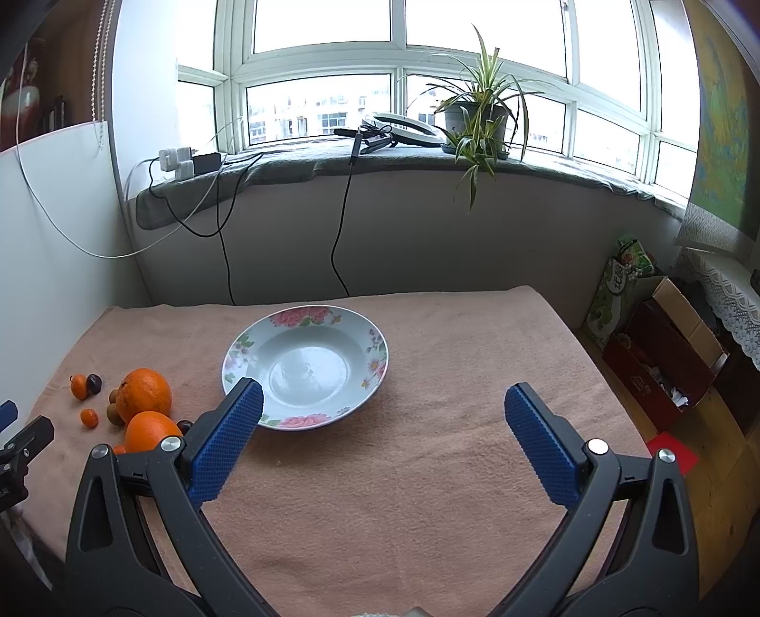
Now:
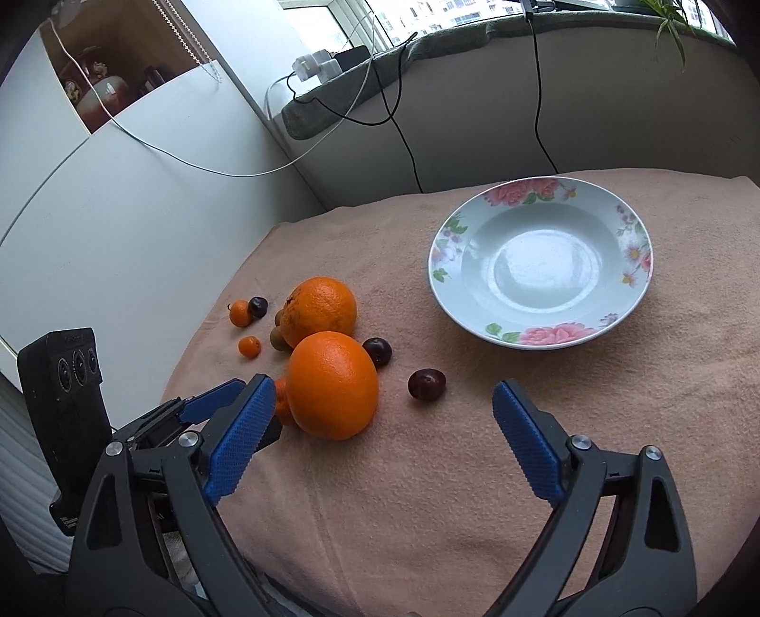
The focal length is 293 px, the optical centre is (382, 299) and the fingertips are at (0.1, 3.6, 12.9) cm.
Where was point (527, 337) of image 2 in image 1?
[285, 422]
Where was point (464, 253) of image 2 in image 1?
[249, 362]
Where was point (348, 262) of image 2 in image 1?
[165, 358]
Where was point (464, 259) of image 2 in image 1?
[248, 367]
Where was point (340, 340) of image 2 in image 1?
[161, 418]
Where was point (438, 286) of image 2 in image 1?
[227, 386]
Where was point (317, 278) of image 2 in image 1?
[143, 369]
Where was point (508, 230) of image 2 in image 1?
[285, 346]
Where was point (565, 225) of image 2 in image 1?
[329, 343]
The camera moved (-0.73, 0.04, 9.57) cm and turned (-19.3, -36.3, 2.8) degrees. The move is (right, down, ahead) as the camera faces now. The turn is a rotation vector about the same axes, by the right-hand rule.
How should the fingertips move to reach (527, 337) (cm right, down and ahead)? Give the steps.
Same point in image 1: (285, 422)
Lens distortion: too large to triangulate
Estimated depth ≈ 15.5 cm
Right of the camera ≈ 8.5 cm
Down from the camera ≈ 2.2 cm
From the fingertips = (right, down, depth) - fingertips = (8.5, 2.2, 15.5) - (0.1, 3.6, 12.9) = (8.4, -1.4, 2.6) cm
Between the fingers? no
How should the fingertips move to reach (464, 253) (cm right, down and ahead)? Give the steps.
Same point in image 1: (249, 362)
Lens distortion: too large to triangulate
Estimated depth ≈ 23.5 cm
Right of the camera ≈ 6.9 cm
Down from the camera ≈ -3.9 cm
From the fingertips = (right, down, depth) - fingertips = (6.9, -3.9, 23.5) - (0.1, 3.6, 12.9) = (6.8, -7.5, 10.6) cm
Between the fingers? no
